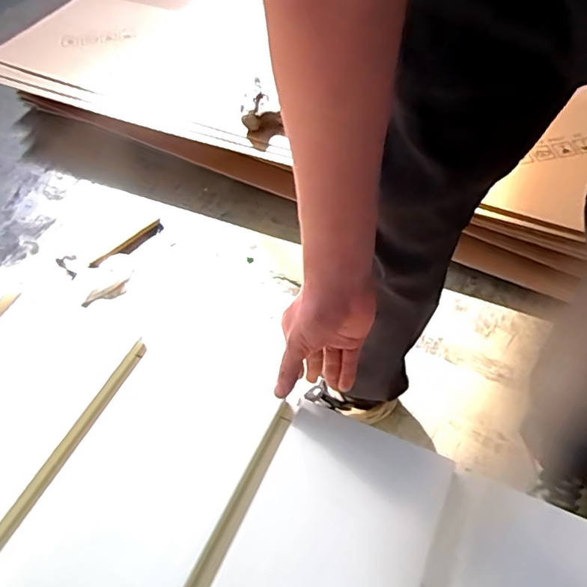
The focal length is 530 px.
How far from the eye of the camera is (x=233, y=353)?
1.10 metres

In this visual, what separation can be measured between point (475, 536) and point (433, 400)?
2.294 ft

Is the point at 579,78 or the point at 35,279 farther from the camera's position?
the point at 35,279

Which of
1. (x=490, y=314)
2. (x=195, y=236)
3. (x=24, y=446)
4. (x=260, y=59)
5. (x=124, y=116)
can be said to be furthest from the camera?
(x=260, y=59)

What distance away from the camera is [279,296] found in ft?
3.79

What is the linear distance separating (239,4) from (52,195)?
878 millimetres

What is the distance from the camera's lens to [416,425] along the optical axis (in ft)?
3.16

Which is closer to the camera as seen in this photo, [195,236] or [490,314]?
[490,314]

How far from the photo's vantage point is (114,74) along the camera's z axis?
1.47m

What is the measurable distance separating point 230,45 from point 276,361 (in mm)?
1126

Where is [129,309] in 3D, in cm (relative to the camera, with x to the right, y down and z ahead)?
(-35.2, 3.5, 114.6)

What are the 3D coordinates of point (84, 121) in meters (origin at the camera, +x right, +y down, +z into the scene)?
(-0.559, -0.459, 1.427)

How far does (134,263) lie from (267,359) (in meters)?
0.38

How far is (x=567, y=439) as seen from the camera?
0.80 m

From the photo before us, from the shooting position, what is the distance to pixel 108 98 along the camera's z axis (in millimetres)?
1468

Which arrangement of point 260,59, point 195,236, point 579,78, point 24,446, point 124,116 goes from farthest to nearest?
point 260,59 → point 124,116 → point 195,236 → point 24,446 → point 579,78

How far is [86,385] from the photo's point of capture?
1.09 meters

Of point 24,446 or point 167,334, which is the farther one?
point 167,334

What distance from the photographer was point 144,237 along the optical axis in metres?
1.23

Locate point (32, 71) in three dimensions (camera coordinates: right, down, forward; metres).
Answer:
(-0.676, -0.575, 1.385)

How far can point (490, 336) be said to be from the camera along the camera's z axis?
111.8cm

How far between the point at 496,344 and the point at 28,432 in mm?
943

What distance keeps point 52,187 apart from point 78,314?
43.4 cm
